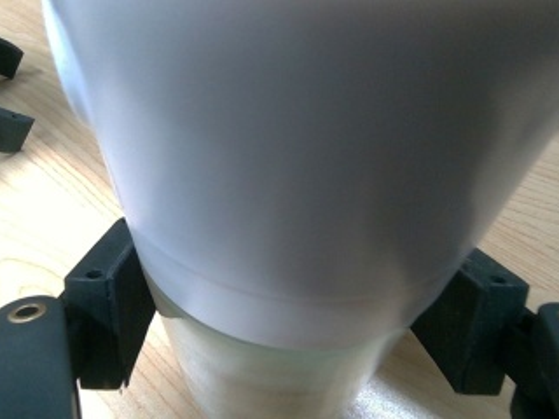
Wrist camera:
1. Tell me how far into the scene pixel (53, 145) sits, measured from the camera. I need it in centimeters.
approximately 18cm
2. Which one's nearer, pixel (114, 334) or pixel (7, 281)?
pixel (114, 334)
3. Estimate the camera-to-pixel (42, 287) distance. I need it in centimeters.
approximately 13cm
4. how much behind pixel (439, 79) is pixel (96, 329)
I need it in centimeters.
approximately 3cm
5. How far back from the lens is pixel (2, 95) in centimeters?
approximately 21cm
